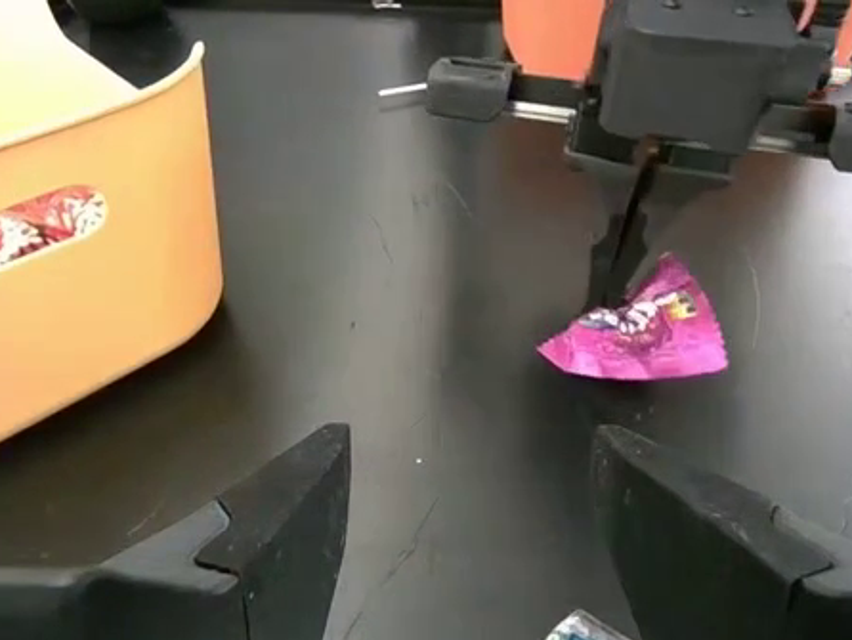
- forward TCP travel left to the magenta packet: 15.3 cm
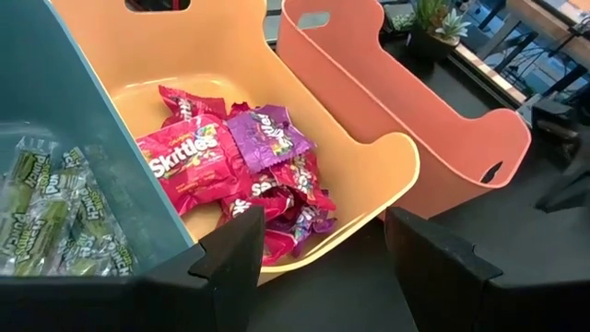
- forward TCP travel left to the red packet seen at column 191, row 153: 13.9 cm
